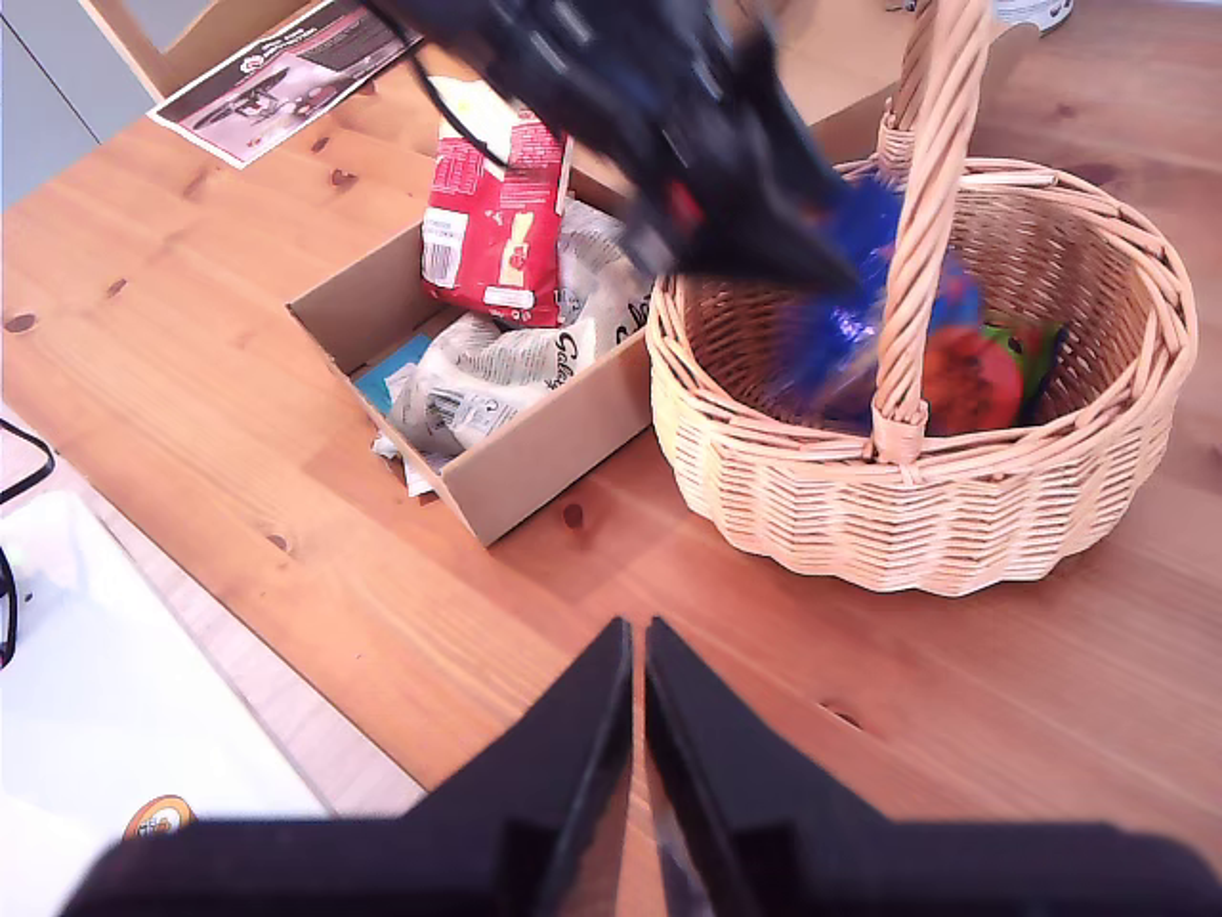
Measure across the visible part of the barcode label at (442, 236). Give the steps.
True span: about 4.5 cm
Opposite edges: (434, 284), (447, 210)
Span in the image = sqrt((447 - 434)^2 + (284 - 210)^2) = 75 px
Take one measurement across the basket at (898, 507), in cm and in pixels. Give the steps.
True span: about 21.1 cm
Opposite edges: (748, 551), (1091, 187)
Span in the image = sqrt((1091 - 748)^2 + (551 - 187)^2) = 500 px
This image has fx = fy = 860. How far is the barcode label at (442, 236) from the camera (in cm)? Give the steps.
Distance = focal length * true span / span in the image = 860 * 4.5 / 75 = 51.6 cm
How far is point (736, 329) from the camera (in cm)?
45.0
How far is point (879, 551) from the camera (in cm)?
35.7
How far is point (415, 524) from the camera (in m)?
0.494
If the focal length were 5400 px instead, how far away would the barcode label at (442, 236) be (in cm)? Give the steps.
Distance = focal length * true span / span in the image = 5400 * 4.5 / 75 = 324.0 cm
